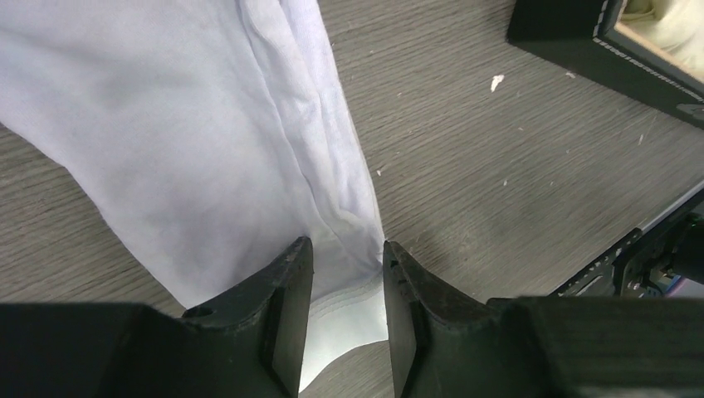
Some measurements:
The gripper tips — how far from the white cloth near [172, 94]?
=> About 84 mm
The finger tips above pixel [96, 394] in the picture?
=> Yes
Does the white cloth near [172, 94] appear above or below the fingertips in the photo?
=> Above
